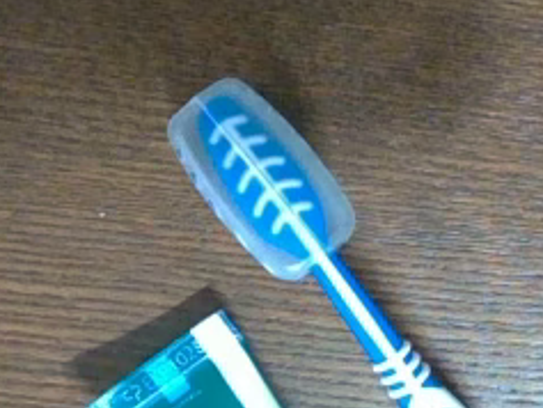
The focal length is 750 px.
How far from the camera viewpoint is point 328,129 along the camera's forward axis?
5.87 inches

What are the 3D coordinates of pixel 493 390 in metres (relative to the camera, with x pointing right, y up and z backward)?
(0.048, -0.040, -0.154)

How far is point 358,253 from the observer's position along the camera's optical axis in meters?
0.15

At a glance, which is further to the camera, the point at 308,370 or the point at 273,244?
the point at 308,370

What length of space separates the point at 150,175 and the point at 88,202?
0.01 meters

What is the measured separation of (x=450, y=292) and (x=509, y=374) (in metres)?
0.02

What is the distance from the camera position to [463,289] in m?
0.15

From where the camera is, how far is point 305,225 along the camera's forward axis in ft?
0.43

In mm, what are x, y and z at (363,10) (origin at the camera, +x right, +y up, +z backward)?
(18, 38, -146)

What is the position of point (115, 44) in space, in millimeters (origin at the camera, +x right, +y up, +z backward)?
(-29, 31, -149)

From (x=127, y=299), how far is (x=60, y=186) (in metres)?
0.03

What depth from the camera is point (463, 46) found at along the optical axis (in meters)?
0.15

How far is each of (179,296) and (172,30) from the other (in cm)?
5.3

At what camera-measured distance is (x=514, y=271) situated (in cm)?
15.1

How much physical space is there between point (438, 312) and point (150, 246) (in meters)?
0.06

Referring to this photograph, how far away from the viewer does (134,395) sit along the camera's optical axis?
0.493 feet

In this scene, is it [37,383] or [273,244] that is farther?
[37,383]

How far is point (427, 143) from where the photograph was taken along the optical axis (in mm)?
149

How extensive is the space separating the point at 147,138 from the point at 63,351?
0.153ft

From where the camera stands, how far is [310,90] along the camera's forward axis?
0.15 m
